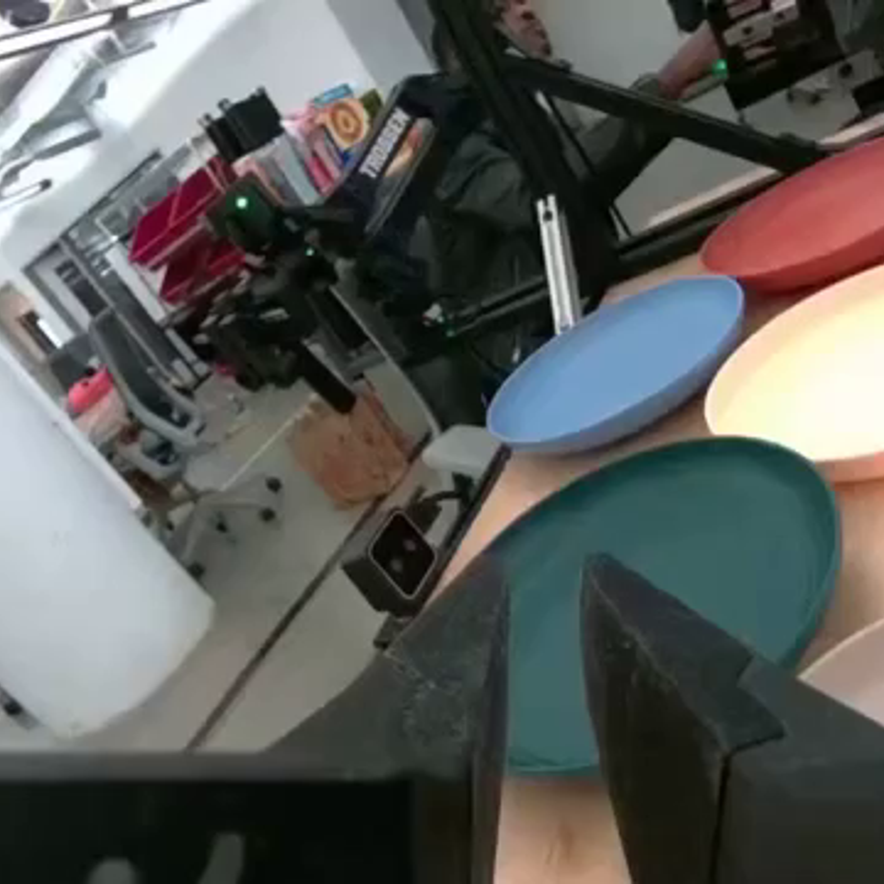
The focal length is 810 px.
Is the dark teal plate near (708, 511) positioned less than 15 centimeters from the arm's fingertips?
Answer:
no
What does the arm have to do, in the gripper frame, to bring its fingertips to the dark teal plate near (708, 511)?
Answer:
right: 9.9 centimeters, then down: 10.9 centimeters, then forward: 25.2 centimeters
